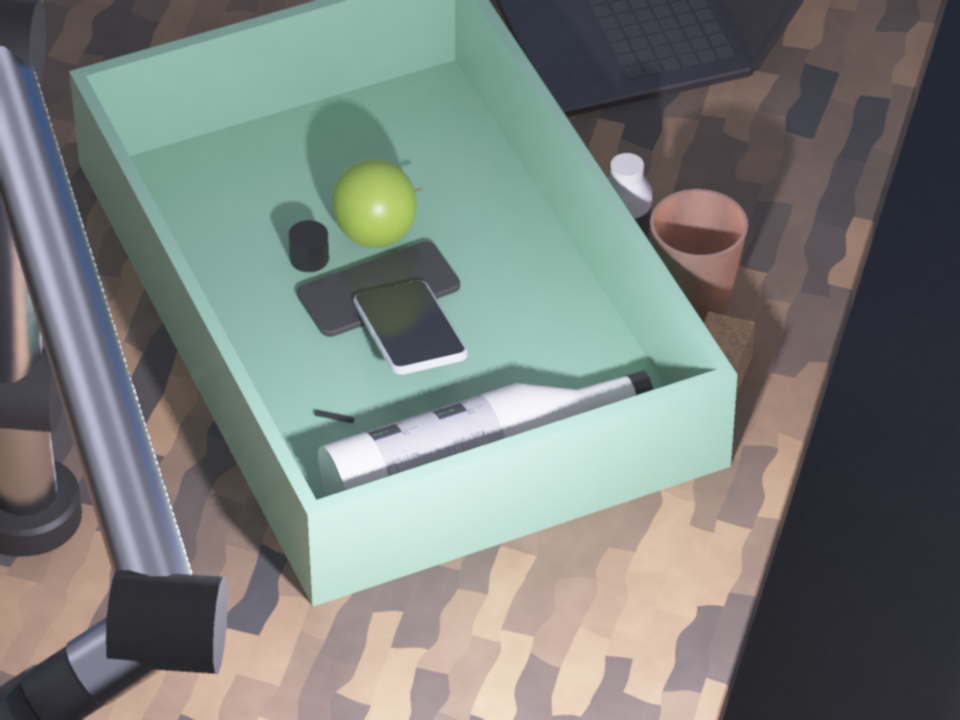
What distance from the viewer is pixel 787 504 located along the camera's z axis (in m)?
3.333

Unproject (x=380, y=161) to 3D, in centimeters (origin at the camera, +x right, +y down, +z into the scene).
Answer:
(-9.2, -18.4, 349.6)

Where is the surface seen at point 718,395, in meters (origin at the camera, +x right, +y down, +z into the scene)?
(0.207, 0.031, 3.267)

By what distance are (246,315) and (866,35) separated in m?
0.714

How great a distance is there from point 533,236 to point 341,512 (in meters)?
0.478

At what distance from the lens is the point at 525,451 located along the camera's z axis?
320.9cm

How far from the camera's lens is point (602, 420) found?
3224 mm

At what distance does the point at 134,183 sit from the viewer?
3.420m

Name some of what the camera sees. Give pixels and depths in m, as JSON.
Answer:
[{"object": "cup", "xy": [700, 245], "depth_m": 3.467}]

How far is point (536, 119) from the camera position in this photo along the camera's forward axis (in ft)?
11.565

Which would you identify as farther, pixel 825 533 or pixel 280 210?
pixel 825 533

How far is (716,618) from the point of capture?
3225mm

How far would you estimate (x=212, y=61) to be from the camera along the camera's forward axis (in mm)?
3574

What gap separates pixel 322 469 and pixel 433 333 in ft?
0.596

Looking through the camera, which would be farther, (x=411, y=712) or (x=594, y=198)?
(x=594, y=198)

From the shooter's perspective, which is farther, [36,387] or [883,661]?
[883,661]

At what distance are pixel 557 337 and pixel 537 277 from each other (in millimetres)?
79

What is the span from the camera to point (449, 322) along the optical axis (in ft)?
11.176
